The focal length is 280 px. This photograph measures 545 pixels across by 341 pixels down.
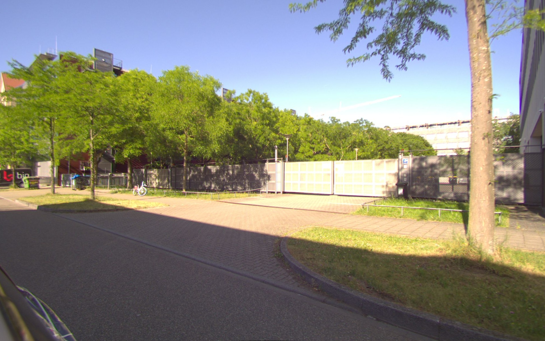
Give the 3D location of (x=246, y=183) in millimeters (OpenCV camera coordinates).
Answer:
(-1689, 1092, 22266)

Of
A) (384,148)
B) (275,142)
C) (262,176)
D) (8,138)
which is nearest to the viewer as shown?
(262,176)

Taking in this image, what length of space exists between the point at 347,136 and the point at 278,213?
27622 millimetres

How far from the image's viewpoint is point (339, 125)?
35560 mm

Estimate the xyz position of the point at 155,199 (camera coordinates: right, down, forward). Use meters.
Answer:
(-6.53, 1.70, 16.40)

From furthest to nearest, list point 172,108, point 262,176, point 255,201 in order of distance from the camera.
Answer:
point 262,176 > point 172,108 > point 255,201

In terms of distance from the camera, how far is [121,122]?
1533 cm

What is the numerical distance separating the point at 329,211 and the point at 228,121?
8892 millimetres

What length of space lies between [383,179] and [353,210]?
19.4ft

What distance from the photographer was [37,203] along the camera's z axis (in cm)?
1418

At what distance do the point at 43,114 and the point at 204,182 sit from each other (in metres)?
12.4

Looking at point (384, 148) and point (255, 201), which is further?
point (384, 148)

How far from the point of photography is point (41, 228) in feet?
26.2

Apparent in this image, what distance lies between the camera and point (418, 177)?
1435cm

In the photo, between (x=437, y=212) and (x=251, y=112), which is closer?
(x=437, y=212)

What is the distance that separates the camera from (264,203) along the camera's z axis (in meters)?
14.0

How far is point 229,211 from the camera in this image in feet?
35.5

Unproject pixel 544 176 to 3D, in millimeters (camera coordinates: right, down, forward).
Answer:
(11092, 264, 11362)

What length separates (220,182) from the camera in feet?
79.7

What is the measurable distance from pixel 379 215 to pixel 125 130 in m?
15.4

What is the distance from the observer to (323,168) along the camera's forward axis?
18.1 meters

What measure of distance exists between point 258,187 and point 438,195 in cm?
1192

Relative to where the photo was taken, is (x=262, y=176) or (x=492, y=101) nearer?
(x=492, y=101)
